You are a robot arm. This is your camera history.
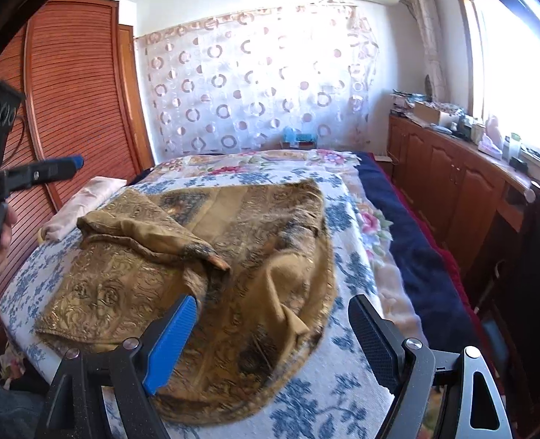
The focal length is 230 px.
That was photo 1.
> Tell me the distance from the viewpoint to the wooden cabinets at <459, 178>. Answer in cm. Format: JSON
{"value_cm": 92.6}
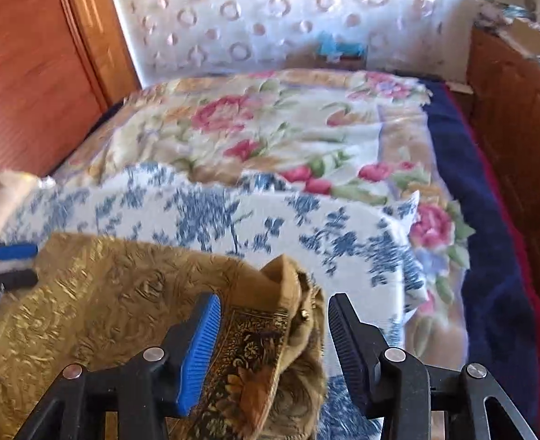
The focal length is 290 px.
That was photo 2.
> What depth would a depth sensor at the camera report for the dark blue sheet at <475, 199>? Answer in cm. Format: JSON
{"value_cm": 54.0}
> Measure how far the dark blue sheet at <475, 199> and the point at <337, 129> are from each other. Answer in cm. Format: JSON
{"value_cm": 43.3}
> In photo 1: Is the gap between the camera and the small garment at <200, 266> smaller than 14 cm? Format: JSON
{"value": false}
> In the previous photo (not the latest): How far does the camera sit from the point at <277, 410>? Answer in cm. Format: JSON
{"value_cm": 11.4}
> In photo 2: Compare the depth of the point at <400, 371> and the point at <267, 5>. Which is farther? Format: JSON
{"value": "point at <267, 5>"}
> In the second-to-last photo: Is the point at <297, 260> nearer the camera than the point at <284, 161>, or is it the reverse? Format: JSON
{"value": "point at <297, 260>"}
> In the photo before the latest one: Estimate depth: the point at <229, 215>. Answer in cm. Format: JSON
{"value_cm": 28.1}
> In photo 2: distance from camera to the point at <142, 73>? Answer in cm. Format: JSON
{"value_cm": 187.0}
